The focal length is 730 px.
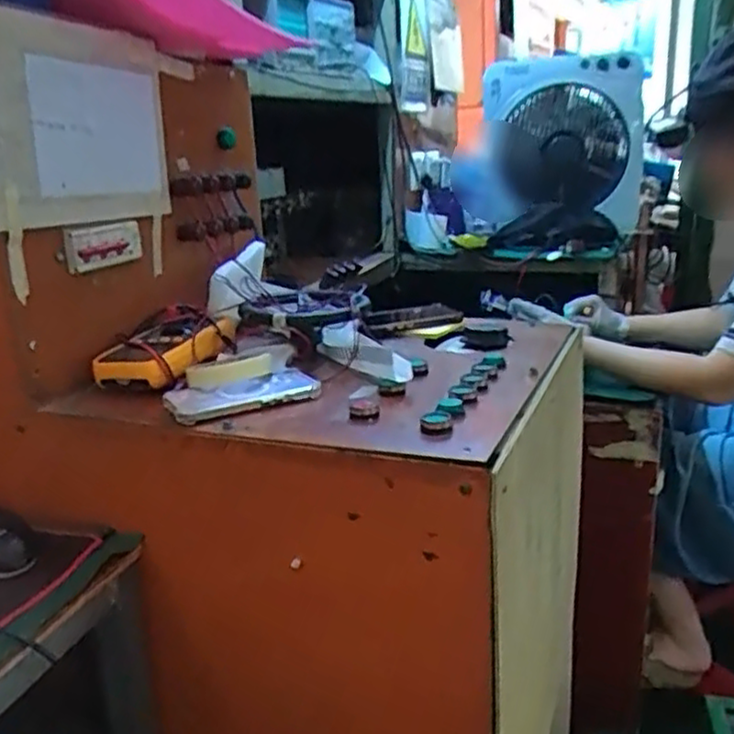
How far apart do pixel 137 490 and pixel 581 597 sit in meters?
0.91

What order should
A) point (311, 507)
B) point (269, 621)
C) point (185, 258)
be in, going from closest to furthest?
point (311, 507) → point (269, 621) → point (185, 258)

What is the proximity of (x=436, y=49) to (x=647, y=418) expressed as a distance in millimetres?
1173

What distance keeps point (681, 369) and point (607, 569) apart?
377 millimetres

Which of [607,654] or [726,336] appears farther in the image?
[607,654]

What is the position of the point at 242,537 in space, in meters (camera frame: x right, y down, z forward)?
(-0.121, 0.165, 0.708)

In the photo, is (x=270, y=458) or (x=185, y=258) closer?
(x=270, y=458)

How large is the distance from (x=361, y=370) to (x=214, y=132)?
431 mm

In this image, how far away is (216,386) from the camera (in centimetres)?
76.7

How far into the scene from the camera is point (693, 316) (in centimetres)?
141.1

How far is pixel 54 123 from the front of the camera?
77.5cm

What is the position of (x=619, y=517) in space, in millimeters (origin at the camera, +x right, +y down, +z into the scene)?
(413, 247, 1190)

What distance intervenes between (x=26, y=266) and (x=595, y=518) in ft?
3.09

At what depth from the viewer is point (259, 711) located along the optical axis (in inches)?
29.43

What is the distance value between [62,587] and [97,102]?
52.1cm

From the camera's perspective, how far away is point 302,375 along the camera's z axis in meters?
0.79

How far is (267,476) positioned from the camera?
0.67 metres

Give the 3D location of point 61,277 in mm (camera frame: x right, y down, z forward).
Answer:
(-330, -97, 788)

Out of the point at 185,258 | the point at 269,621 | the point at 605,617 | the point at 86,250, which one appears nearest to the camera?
the point at 269,621

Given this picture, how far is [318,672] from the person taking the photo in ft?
2.34

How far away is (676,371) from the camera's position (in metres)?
1.15

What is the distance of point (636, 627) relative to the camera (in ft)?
4.24

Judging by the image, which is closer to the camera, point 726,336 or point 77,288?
point 77,288
